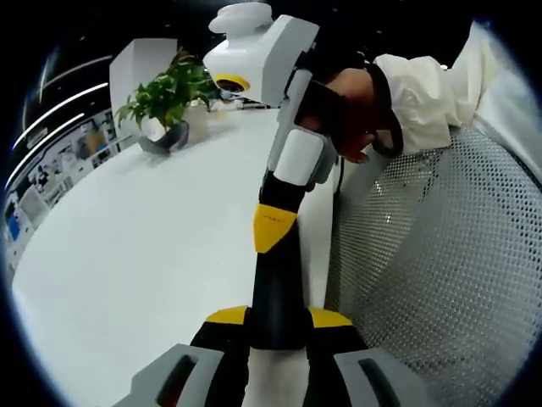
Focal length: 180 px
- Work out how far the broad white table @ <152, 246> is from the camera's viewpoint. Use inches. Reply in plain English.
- In this image, the depth of the broad white table @ <152, 246> is roughly 6.8 in.
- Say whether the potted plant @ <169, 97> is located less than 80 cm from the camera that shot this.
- yes
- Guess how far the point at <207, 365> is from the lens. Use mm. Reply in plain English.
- Relative to the camera, the point at <207, 365> sits at a depth of 47 mm.
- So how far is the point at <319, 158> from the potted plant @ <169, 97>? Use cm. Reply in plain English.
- The Euclidean distance from the point at <319, 158> to the potted plant @ <169, 97> measures 58.2 cm.
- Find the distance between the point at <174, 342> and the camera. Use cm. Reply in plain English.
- The camera sees the point at <174, 342> at a depth of 9.7 cm.
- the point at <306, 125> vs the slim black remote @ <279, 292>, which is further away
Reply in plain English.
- Of the pair the point at <306, 125> and the slim black remote @ <279, 292>, the one farther out is the slim black remote @ <279, 292>.
